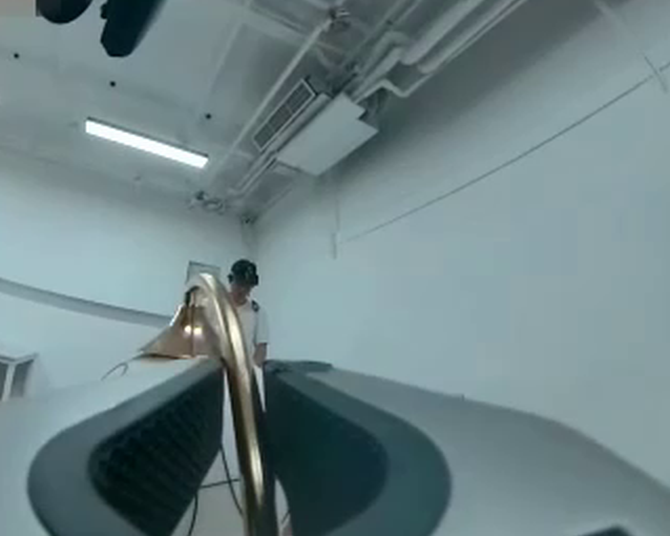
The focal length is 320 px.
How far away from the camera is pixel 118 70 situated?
81.49 inches

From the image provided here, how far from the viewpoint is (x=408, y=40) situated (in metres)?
1.82

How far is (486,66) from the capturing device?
1.91 m

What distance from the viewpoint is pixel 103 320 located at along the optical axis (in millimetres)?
3017

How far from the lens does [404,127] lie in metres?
2.49

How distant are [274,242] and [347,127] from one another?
1.94 meters

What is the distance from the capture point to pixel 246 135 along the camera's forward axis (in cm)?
309.7

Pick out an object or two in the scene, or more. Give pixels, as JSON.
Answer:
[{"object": "stem", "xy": [246, 408]}]

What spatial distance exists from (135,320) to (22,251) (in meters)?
1.57

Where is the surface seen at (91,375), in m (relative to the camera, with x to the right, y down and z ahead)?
(-2.574, 1.328, 2.823)

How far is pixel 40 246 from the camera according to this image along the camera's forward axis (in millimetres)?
2568

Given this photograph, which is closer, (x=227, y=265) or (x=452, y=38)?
(x=452, y=38)

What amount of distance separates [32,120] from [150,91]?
5.357ft

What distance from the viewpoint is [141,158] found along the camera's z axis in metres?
3.09

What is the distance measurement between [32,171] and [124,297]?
1.99 m

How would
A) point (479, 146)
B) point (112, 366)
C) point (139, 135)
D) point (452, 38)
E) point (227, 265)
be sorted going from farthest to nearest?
point (227, 265) → point (112, 366) → point (139, 135) → point (479, 146) → point (452, 38)

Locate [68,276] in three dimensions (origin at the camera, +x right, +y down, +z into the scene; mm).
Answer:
(-2933, 223, 2763)
